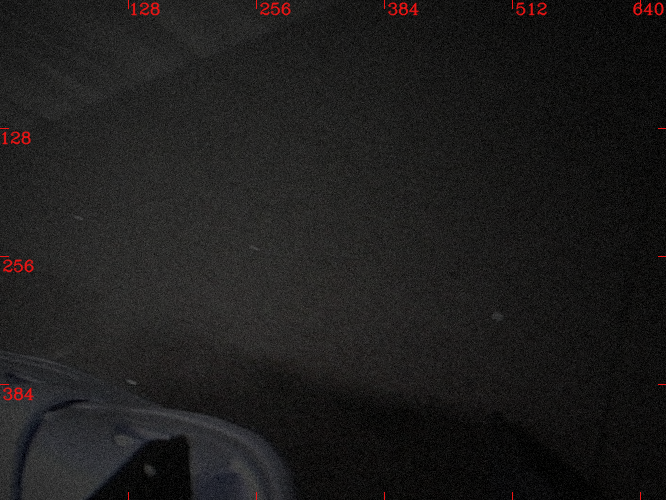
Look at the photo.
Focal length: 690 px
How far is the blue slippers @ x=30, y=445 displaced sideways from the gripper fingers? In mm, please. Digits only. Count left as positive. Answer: 135
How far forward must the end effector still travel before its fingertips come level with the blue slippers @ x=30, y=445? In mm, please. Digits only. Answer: 173
